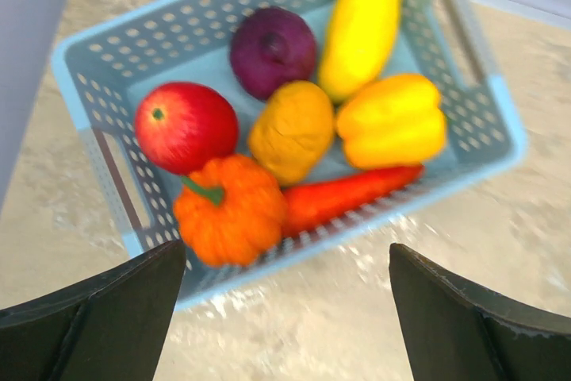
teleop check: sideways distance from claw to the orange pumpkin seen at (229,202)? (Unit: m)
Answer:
Left: 0.044 meters
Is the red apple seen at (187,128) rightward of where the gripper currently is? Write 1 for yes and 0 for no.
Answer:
0
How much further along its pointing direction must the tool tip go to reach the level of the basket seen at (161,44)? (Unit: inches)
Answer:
7.9 inches
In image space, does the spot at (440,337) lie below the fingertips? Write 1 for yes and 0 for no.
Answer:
1
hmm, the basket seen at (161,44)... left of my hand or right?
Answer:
Left
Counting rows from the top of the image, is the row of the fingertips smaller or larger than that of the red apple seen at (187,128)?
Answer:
Larger
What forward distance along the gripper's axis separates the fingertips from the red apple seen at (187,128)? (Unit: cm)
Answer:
11.9 centimeters
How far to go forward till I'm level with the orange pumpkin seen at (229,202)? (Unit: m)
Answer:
0.074 meters
